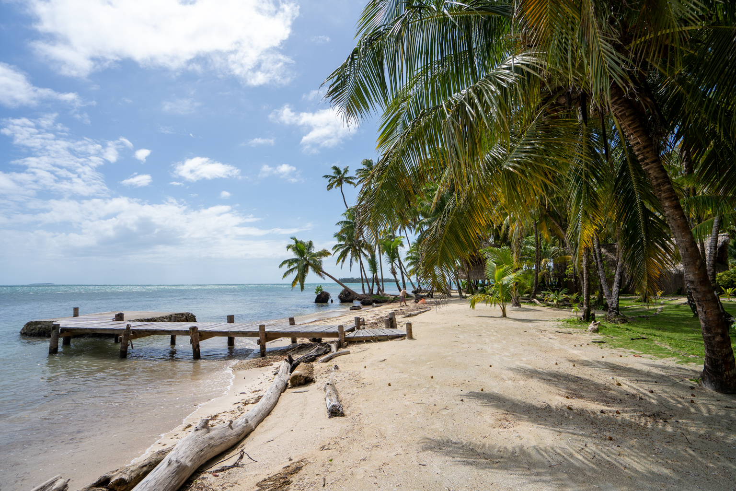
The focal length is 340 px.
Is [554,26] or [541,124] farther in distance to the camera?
[541,124]

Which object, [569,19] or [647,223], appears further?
[647,223]

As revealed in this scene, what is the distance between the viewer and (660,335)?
8.41 meters

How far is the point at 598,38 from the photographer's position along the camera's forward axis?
8.98ft

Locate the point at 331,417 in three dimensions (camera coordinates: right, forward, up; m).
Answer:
(-0.52, 4.82, -2.46)

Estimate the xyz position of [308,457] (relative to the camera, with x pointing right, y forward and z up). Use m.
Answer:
(-0.66, 3.72, -2.34)

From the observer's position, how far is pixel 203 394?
789 centimetres

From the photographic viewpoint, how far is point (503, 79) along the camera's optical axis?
3873 millimetres

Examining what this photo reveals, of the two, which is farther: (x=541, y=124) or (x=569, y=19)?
(x=541, y=124)

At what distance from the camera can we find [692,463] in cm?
297

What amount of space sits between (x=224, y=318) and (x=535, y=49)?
26.5 metres

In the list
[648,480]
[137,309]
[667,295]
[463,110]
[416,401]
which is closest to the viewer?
[648,480]

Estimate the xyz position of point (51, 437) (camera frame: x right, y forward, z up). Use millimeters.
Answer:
(-5561, 5910, -3363)

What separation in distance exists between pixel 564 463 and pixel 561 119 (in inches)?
175

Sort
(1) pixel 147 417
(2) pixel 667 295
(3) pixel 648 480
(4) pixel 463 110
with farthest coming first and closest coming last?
(2) pixel 667 295 → (1) pixel 147 417 → (4) pixel 463 110 → (3) pixel 648 480

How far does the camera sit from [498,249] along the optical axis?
44.0ft

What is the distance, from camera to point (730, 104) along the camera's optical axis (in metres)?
4.18

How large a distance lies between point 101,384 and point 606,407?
1154 cm

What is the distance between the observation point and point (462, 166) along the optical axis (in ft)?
12.0

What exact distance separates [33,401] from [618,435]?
11.5 metres

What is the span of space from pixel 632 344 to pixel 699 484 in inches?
243

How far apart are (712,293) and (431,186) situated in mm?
4012

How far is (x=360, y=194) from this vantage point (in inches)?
182
